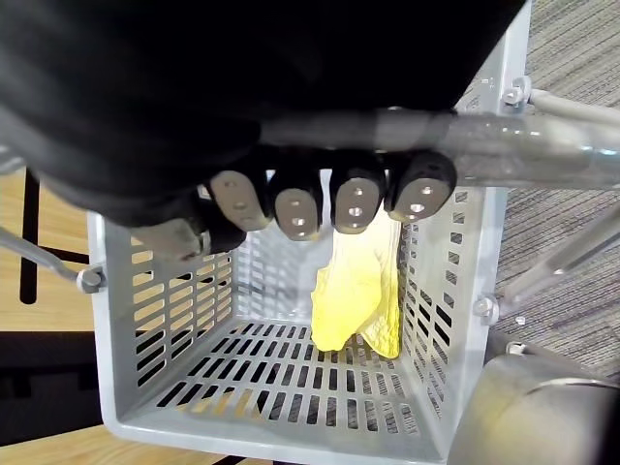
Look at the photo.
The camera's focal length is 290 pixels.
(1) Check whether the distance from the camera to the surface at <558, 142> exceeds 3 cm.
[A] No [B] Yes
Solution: B
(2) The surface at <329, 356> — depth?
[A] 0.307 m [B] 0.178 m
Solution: A
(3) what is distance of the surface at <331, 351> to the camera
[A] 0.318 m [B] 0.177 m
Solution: A
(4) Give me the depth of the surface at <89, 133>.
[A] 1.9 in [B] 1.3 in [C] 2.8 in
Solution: A
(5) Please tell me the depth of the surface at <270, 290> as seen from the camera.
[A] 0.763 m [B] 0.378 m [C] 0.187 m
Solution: B
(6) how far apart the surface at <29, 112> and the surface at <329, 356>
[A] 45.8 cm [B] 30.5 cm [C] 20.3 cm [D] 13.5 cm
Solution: B
